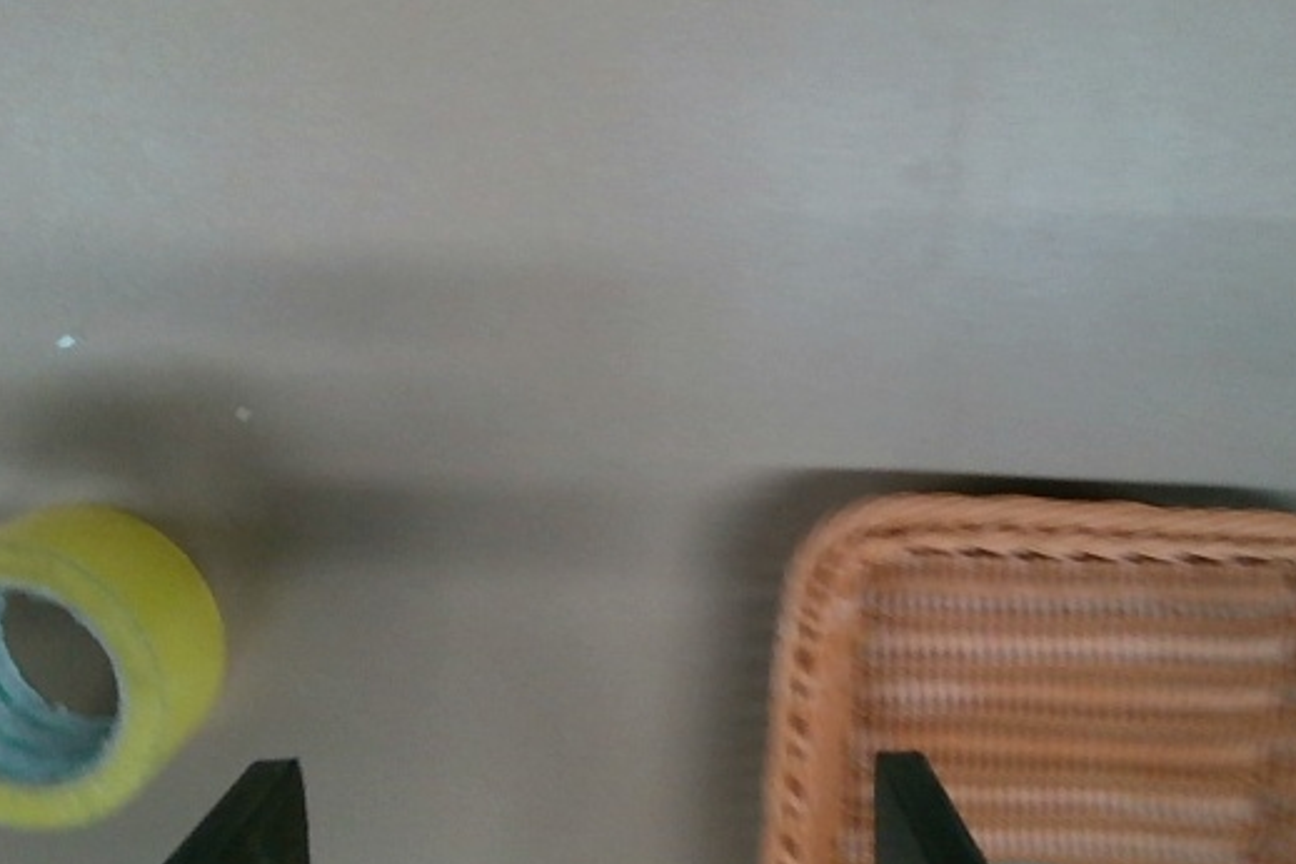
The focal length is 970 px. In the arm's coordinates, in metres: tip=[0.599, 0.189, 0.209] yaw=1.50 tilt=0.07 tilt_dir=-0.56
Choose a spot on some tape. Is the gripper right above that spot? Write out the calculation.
Tape: pixel (38, 665)
Where the gripper would land: (639, 483)
Offset right in the image ~ -0.232 m
Offset up in the image ~ -0.069 m
Image right, in the arm's axes = (cos(yaw), sin(yaw)) = (cos(1.50), sin(1.50)) = (0.071, 0.997)
Image up, in the arm's axes = (-sin(yaw), cos(yaw)) = (-0.997, 0.071)
Move = offset right * image right + offset up * image up = -0.232 * (0.071, 0.997) + (-0.069) * (-0.997, 0.071) = (0.052, -0.236) m
New position = tip + move = (0.599, 0.189) + (0.052, -0.236) = (0.651, -0.047) m
Length of the move = sqrt(0.052**2 + (-0.236)**2) = 0.242 m
Lined up (within 0.02 m)? 0.242 >= 0.02, so no
